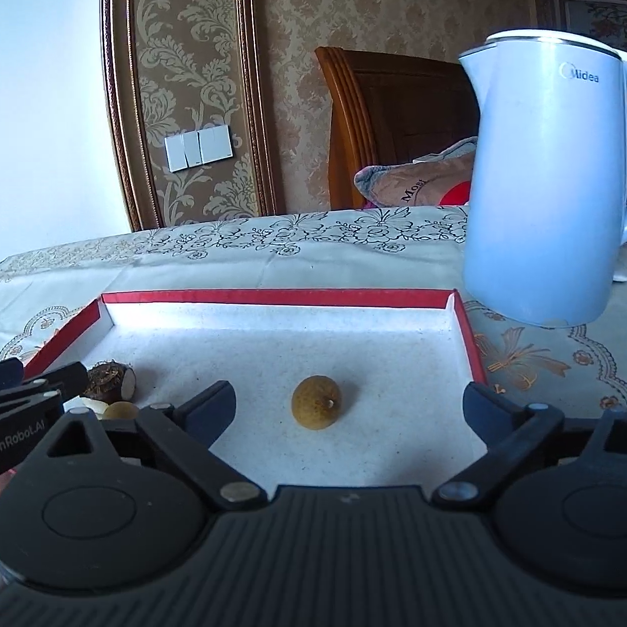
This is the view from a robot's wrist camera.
Q: For a 13 millimetres opening, is the tan longan at column 316, row 401 narrow enough?
1: No 2: Yes
A: 1
Q: How far from the camera would you say the pale blue Midea kettle at column 555, row 188 is?
1: 2114 millimetres 2: 1023 millimetres 3: 239 millimetres 4: 494 millimetres
A: 3
Q: Compute the depth of the tan longan at column 316, row 401 in camera coordinates.
1: 651 millimetres 2: 355 millimetres 3: 194 millimetres
A: 3
